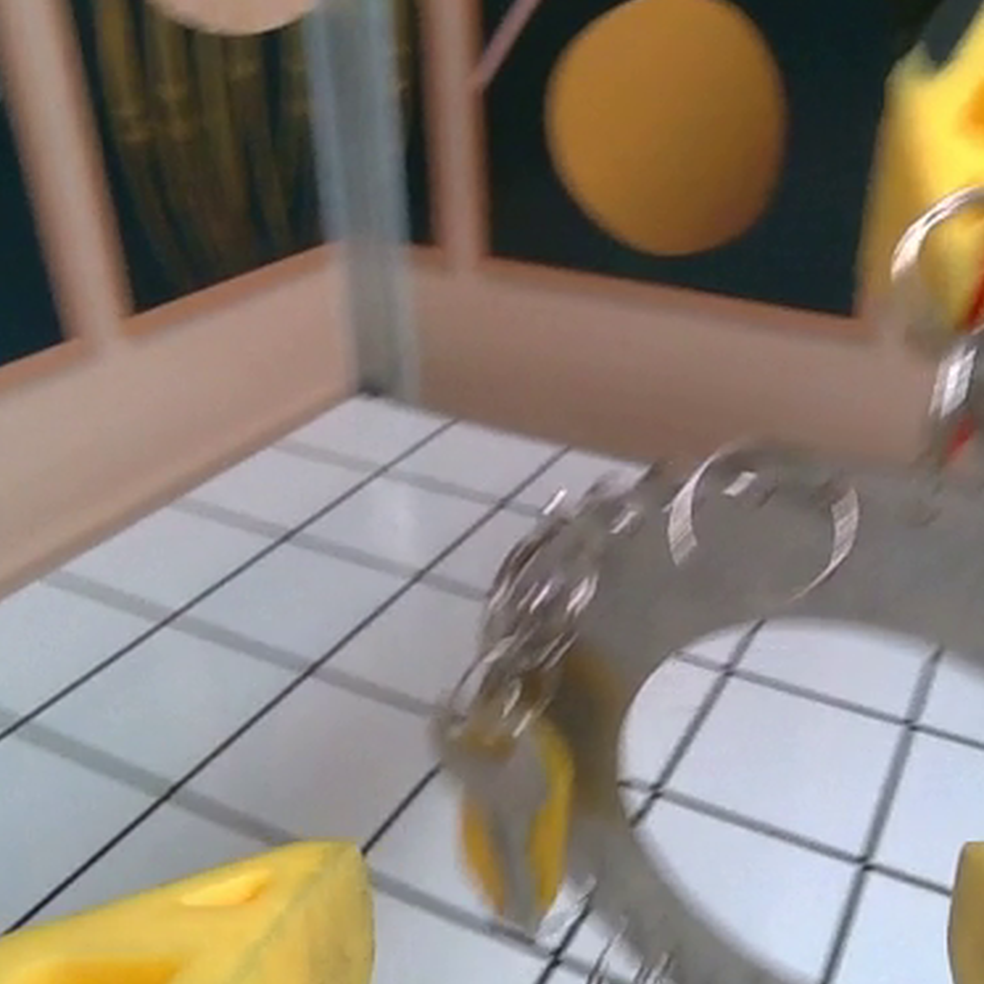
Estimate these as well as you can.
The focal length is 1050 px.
the yellow-headed key @ x=515, y=808 camera depth (mm)	173
the yellow-headed key @ x=515, y=808 offset from gripper (L/R) (mm; use signs: + is right)	-23
